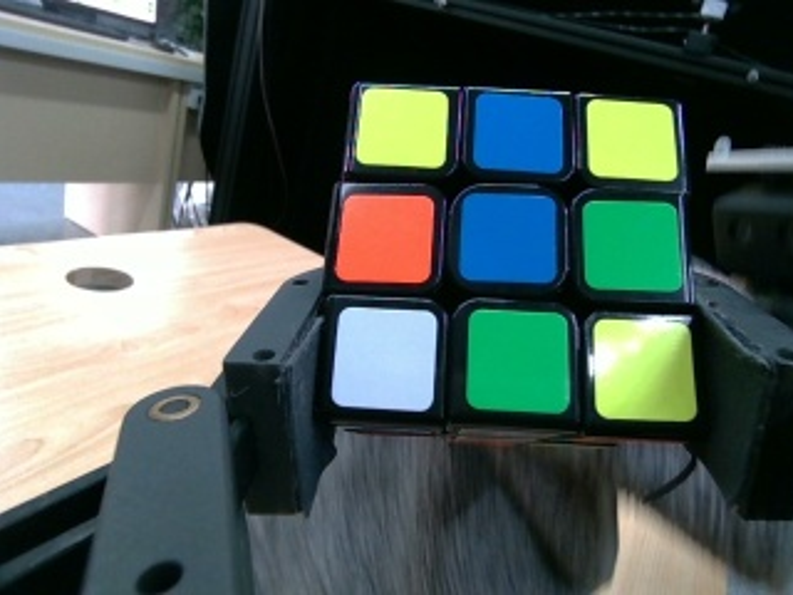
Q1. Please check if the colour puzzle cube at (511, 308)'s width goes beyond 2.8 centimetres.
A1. Yes

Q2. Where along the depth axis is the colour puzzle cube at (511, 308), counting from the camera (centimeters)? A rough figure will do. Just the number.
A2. 9

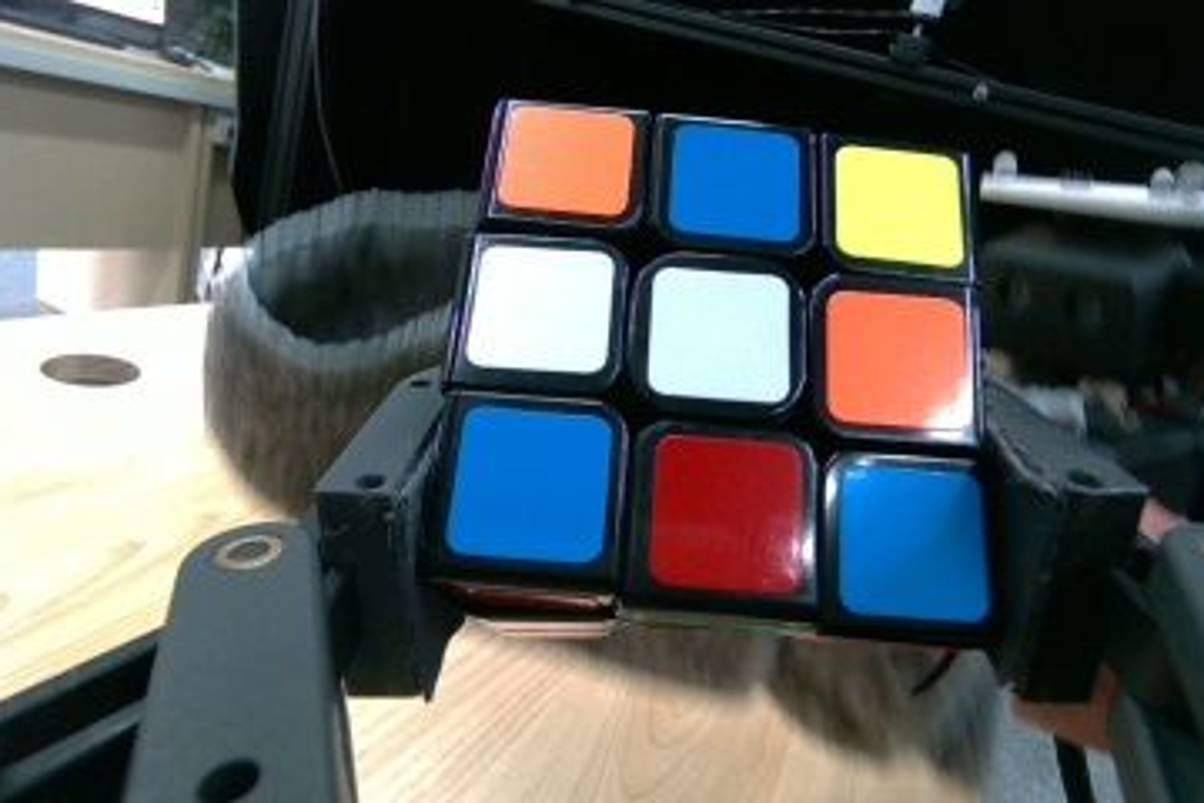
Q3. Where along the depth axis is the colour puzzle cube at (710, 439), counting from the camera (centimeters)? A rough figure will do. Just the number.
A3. 9

